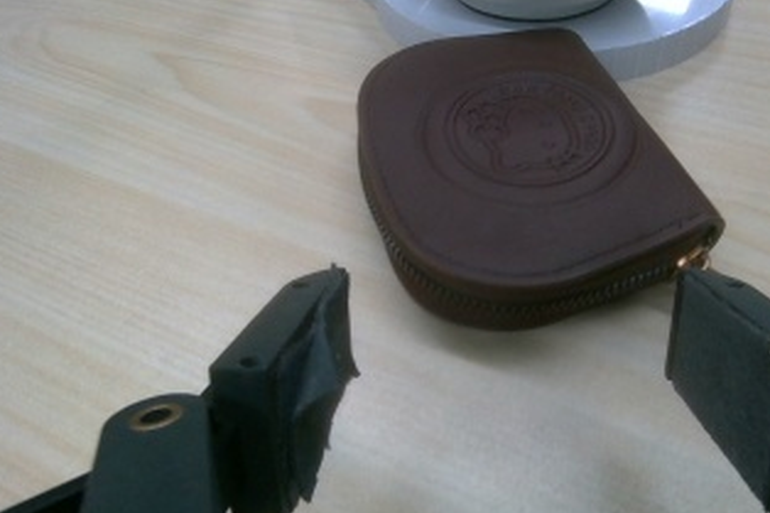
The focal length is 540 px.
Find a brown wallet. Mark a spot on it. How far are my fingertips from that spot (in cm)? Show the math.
Where the fingertips would meet: pixel (504, 298), depth: about 11.2 cm
Brown wallet: pixel (540, 207), depth: about 13.7 cm
Forward = object depth - fingertip depth = 13.7 - 11.2 = 2.5 cm
Right of the fingertips: about 1.1 cm
Down from the fingertips: about -2.2 cm
Distance = sqrt(forward^2 + right^2 + down^2) = sqrt(2.5^2 + 1.1^2 + (-2.2)^2) = 3.5 cm
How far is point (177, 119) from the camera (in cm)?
20.8
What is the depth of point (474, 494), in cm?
11.8
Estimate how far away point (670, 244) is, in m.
0.130
